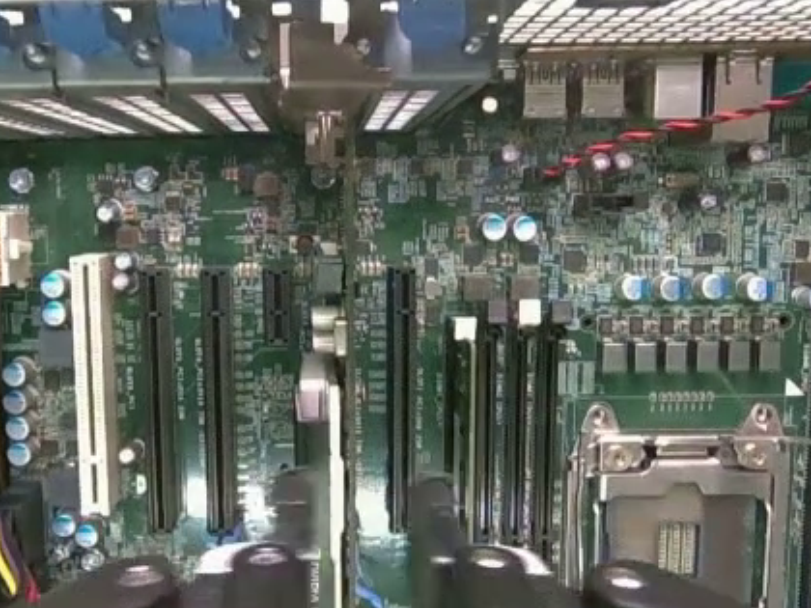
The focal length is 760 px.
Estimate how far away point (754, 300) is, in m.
0.252
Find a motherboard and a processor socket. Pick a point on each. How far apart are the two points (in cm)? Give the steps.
Motherboard: at (655, 352), depth ≈ 25.2 cm
Processor socket: at (686, 502), depth ≈ 25.7 cm
Offset in the image plane ≈ 5.4 cm
Depth offset = 25.7 − 25.2 = 0.5 cm
Total distance = √(offset in the image plane² + depth offset²) = √(5.4² + 0.5²) = 5.4 cm
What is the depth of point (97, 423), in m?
0.246
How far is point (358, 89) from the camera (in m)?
0.146
